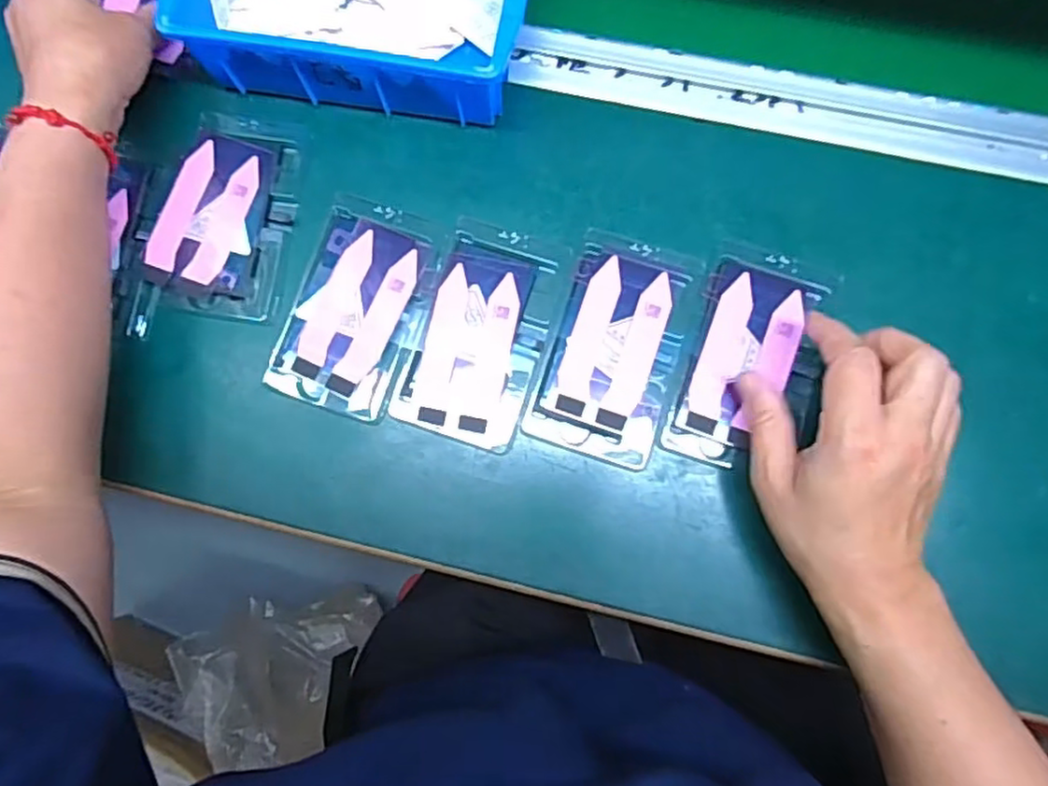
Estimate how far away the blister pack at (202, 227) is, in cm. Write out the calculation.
Endpoints: (208, 117), (145, 339)
Actual span ~ 14.2 cm
Span in pixels = sqrt((208 - 145)**2 + (339 - 117)**2) = 231 px
Focal length ~ 670 px
Depth = focal length * actual span / span in pixels = 670 * 14.2 / 231 = 41.2 cm
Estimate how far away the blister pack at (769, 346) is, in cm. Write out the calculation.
Endpoints: (784, 258), (719, 468)
Actual span ~ 12.5 cm
Span in pixels = sqrt((784 - 719)**2 + (468 - 258)**2) = 220 px
Depth = focal length * actual span / span in pixels = 670 * 12.5 / 220 = 38.1 cm
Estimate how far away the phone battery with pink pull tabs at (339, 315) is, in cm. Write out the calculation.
Endpoints: (390, 208), (303, 402)
Actual span ~ 12.7 cm
Span in pixels = sqrt((390 - 303)**2 + (402 - 208)**2) = 213 px
Depth = focal length * actual span / span in pixels = 670 * 12.7 / 213 = 39.9 cm
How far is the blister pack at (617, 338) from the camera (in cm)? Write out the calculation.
Endpoints: (647, 246), (578, 454)
Actual span ~ 12.6 cm
Span in pixels = sqrt((647 - 578)**2 + (454 - 246)**2) = 219 px
Depth = focal length * actual span / span in pixels = 670 * 12.6 / 219 = 38.5 cm
